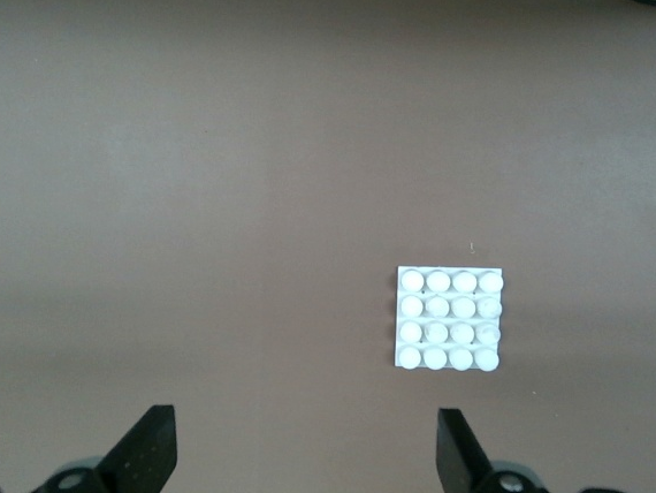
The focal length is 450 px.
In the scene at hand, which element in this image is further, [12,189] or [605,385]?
[12,189]

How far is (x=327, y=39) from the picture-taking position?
0.55m

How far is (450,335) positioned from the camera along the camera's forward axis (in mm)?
550

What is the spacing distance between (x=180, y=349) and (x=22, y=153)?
1.059ft

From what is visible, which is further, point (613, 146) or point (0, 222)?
point (0, 222)

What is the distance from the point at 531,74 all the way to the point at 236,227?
1.336 feet

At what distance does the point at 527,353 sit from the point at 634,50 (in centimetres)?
38.9

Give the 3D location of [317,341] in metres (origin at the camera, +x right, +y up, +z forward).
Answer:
(-0.014, -0.122, 0.569)

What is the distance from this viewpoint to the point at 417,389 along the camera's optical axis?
1.853 feet

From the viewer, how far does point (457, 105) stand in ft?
1.77

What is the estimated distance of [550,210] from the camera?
0.54m

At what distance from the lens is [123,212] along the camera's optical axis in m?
0.58

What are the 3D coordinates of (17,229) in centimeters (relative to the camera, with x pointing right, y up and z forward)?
(-40.4, 2.1, 58.6)

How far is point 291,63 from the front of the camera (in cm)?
55.2

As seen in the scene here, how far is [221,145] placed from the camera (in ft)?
1.85

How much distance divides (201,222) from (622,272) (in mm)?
530

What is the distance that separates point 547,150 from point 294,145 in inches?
12.23

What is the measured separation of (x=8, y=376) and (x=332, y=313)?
1.452ft

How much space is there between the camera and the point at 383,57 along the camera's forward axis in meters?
0.54

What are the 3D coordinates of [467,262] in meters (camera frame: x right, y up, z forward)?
(0.175, -0.020, 0.551)
